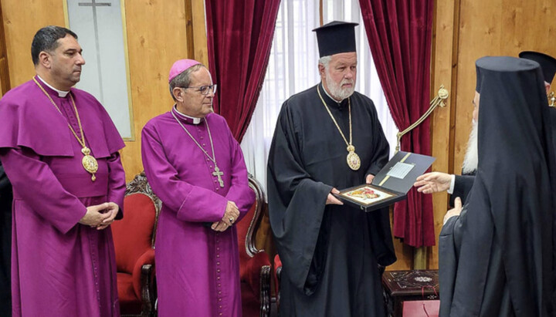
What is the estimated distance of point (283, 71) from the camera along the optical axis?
3.82 metres

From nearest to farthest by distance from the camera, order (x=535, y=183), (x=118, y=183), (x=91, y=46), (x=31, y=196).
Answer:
(x=535, y=183) < (x=31, y=196) < (x=118, y=183) < (x=91, y=46)

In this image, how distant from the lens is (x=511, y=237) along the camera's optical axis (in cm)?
163

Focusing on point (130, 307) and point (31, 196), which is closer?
point (31, 196)

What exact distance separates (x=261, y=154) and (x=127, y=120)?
1.24 metres

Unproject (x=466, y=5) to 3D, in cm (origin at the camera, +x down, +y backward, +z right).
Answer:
(-134, -371, 164)

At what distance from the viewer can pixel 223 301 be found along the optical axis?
263 centimetres

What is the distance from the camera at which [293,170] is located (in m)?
2.68

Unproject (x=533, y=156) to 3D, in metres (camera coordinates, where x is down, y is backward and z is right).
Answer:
(-0.01, -1.60, 0.96)

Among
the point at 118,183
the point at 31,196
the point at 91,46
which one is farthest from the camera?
the point at 91,46

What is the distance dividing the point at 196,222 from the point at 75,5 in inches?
93.3

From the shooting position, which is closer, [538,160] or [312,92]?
[538,160]

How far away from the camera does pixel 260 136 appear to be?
3.90 meters

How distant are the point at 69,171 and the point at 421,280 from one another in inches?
101

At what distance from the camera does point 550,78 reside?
285cm

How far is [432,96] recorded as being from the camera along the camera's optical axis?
3805 mm

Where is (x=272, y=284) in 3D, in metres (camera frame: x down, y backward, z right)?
(1.21, -4.07, -0.05)

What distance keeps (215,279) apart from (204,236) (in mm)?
287

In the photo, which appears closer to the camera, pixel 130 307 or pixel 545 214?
pixel 545 214

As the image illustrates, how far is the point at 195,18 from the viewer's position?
3686 millimetres

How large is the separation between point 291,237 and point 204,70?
117 cm

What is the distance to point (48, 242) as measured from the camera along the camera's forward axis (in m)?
2.34

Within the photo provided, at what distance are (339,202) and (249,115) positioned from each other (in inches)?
60.1
